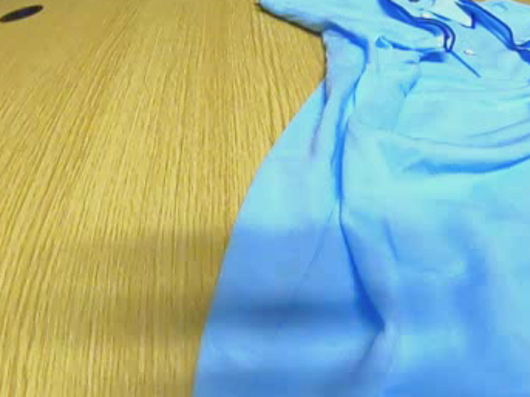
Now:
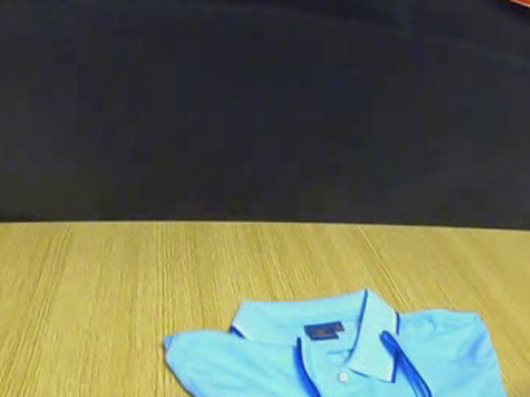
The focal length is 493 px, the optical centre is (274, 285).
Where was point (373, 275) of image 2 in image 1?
out of view
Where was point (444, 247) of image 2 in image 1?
out of view
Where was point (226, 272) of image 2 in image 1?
out of view
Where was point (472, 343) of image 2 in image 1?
out of view
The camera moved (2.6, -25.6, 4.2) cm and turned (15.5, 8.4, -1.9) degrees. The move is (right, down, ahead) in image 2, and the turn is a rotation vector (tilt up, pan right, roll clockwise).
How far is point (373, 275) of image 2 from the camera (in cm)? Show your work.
Same point in image 1: out of view, so can't triangulate
Depth by eye ≈ 58.6 cm
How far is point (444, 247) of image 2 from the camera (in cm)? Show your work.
Same point in image 1: out of view, so can't triangulate
Depth by eye ≈ 66.2 cm
